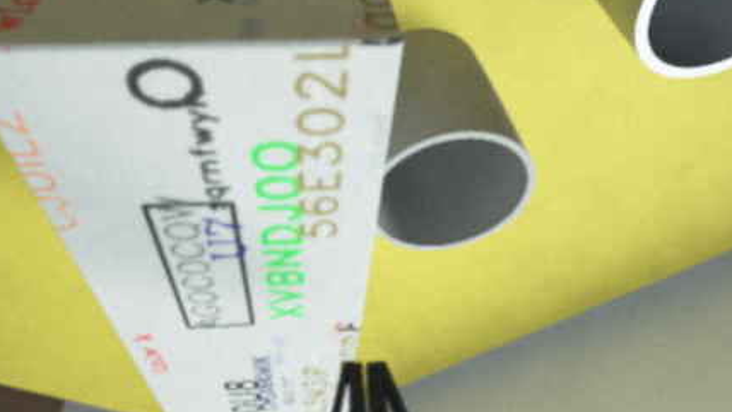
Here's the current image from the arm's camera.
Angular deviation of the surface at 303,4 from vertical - 0°
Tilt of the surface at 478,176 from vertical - 1°
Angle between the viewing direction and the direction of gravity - 48°
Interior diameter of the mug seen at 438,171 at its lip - 8.1 cm
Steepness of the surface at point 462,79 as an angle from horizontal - 89°
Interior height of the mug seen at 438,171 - 9.0 cm
